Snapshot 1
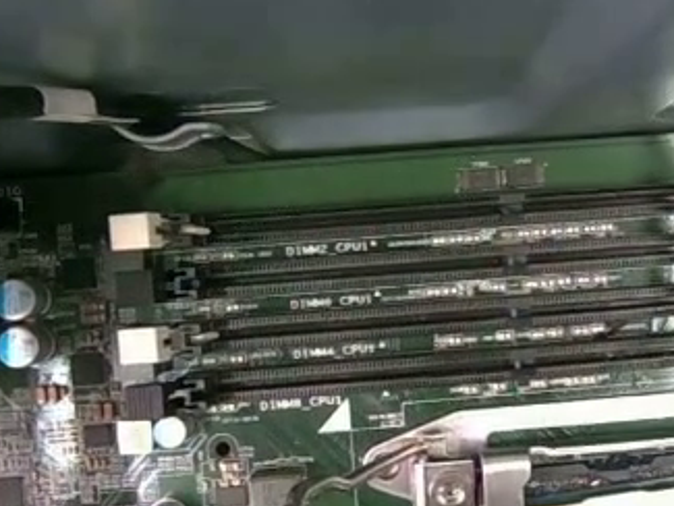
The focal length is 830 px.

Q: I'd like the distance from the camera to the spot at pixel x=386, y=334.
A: 16.3 cm.
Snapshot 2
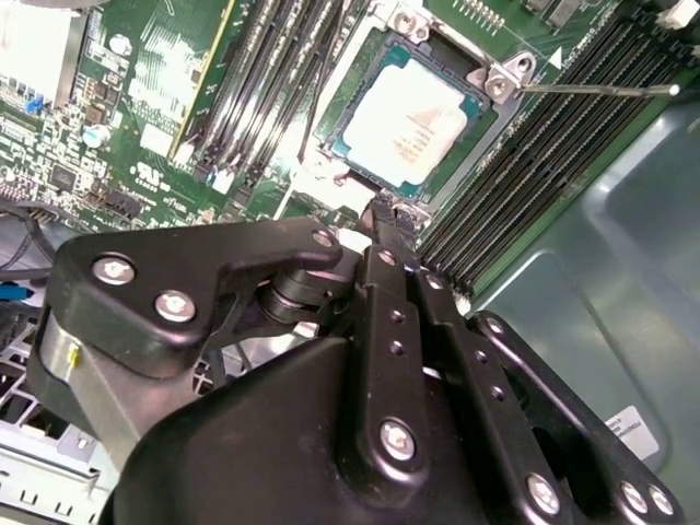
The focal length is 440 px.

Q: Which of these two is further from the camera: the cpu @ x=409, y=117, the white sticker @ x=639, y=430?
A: The cpu.
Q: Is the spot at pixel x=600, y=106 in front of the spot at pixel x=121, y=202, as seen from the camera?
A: Yes.
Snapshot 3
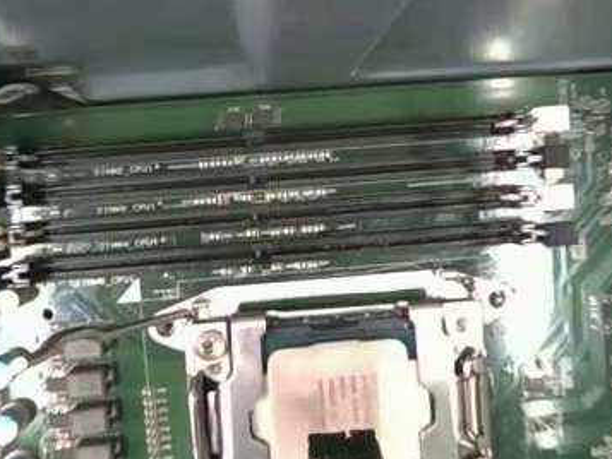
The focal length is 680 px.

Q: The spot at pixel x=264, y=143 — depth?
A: 18.8 cm.
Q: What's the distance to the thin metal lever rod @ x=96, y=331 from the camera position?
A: 18.7 cm.
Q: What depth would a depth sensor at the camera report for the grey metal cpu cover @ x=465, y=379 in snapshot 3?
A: 19.2 cm.
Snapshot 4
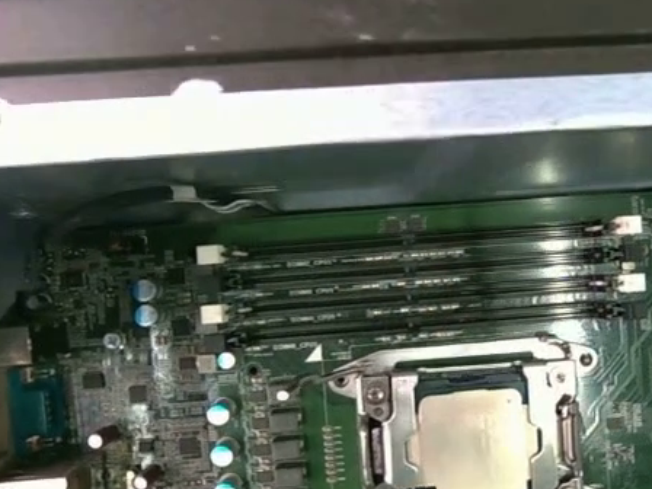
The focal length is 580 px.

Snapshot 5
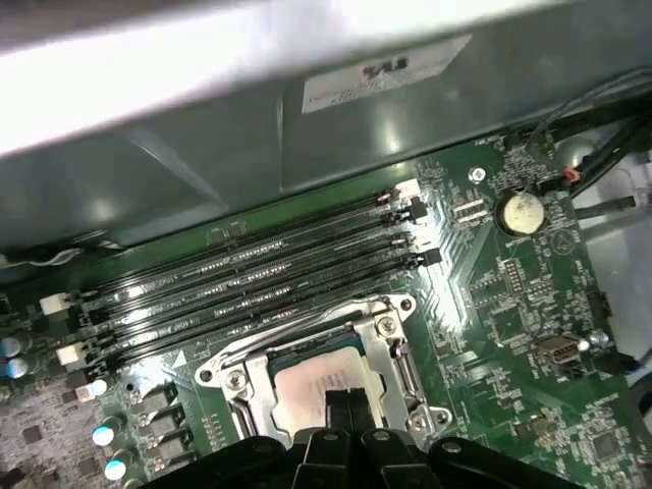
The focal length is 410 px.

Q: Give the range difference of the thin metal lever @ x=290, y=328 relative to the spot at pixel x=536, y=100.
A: 3.0 cm.
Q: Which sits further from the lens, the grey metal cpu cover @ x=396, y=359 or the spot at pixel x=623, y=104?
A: The spot at pixel x=623, y=104.
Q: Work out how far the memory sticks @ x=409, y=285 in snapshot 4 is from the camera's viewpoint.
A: 21.3 cm.
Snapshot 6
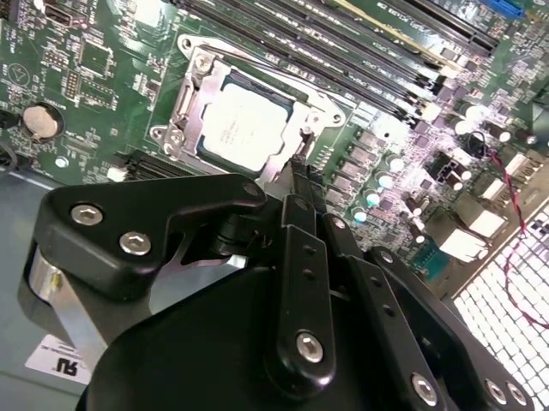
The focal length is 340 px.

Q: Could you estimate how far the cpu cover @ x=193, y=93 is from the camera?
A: 19.2 cm.
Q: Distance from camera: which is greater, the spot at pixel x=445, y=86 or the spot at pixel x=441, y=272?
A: The spot at pixel x=441, y=272.
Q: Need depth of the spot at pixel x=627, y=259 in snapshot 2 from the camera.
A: 16.9 cm.
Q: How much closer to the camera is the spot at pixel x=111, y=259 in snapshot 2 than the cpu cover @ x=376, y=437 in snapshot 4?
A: 13.5 cm.
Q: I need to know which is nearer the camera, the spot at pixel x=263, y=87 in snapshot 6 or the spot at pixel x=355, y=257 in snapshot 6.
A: The spot at pixel x=355, y=257 in snapshot 6.
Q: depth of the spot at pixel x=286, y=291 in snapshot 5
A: 17.8 cm.
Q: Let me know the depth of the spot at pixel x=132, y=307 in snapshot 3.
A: 19.0 cm.
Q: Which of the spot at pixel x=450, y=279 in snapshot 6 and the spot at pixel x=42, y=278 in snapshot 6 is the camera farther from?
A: The spot at pixel x=450, y=279 in snapshot 6.
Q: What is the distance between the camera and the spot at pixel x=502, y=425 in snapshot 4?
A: 20.3 cm.
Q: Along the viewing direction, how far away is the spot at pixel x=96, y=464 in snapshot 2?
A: 21.4 cm.
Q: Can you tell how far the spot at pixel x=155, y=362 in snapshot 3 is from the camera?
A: 19.2 cm.
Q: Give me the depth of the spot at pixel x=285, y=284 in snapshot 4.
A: 21.4 cm.
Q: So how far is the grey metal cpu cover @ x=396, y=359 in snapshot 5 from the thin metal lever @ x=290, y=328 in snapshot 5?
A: 4.9 cm.
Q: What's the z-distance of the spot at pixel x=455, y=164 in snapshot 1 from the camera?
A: 16.3 cm.
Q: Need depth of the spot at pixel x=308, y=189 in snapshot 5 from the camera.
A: 17.8 cm.
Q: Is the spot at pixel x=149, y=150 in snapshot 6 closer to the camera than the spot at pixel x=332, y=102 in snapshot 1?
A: No.
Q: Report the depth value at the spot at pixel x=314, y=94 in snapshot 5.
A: 7.5 cm.
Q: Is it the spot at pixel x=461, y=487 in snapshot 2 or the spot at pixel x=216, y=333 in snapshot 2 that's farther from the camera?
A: The spot at pixel x=216, y=333 in snapshot 2.
